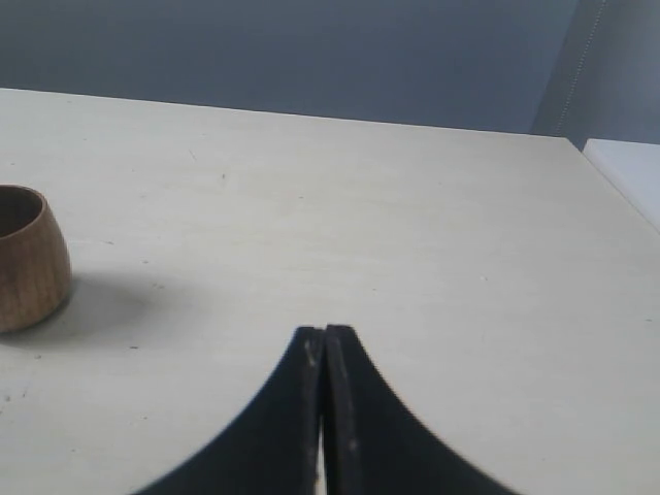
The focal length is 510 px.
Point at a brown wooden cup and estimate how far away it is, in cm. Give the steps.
Pixel: (26, 258)
Opposite edges: (35, 191), (35, 324)
Size in pixels = 324 − 191 = 133 px
Actual size ≈ 8.4 cm
Depth = focal length × actual size ÷ size in pixels = 510 × 8.4 ÷ 133 = 32.2 cm
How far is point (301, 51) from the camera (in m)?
0.867
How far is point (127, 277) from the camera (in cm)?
38.3
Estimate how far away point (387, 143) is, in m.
0.625
